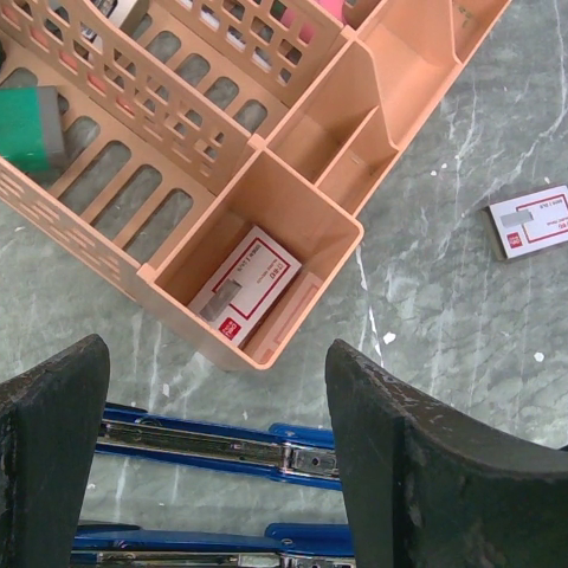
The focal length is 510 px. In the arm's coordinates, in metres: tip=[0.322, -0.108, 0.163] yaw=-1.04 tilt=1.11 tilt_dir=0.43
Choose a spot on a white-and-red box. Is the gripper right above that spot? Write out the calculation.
White-and-red box: pixel (250, 281)
Where the gripper would land: (173, 371)
Gap right in the image ≈ 0.041 m
Gap up in the image ≈ 0.052 m
Image right, in the arm's axes = (cos(yaw), sin(yaw)) = (cos(-1.04), sin(-1.04)) = (0.506, -0.862)
Image up, in the arm's axes = (-sin(yaw), cos(yaw)) = (0.862, 0.506)
Move = gap right · image right + gap up · image up = 0.041 · (0.506, -0.862) + 0.052 · (0.862, 0.506) = (0.066, -0.009) m
Goal = tip + move = (0.322, -0.108) + (0.066, -0.009) = (0.388, -0.117) m
Distance to move = √(0.066² + (-0.009)²) = 0.067 m
Lined up (within 0.02 m)? 0.067 ≥ 0.02, so no
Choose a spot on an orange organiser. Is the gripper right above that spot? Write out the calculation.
Orange organiser: pixel (347, 89)
Where the gripper would land: (173, 371)
Gap right in the image ≈ 0.086 m
Gap up in the image ≈ 0.154 m
Image right, in the arm's axes = (cos(yaw), sin(yaw)) = (cos(-1.04), sin(-1.04)) = (0.506, -0.862)
Image up, in the arm's axes = (-sin(yaw), cos(yaw)) = (0.862, 0.506)
Move = gap right · image right + gap up · image up = 0.086 · (0.506, -0.862) + 0.154 · (0.862, 0.506) = (0.176, 0.004) m
Goal = tip + move = (0.322, -0.108) + (0.176, 0.004) = (0.498, -0.104) m
Distance to move = √(0.176² + 0.004²) = 0.176 m
Lined up (within 0.02 m)? 0.176 ≥ 0.02, so no
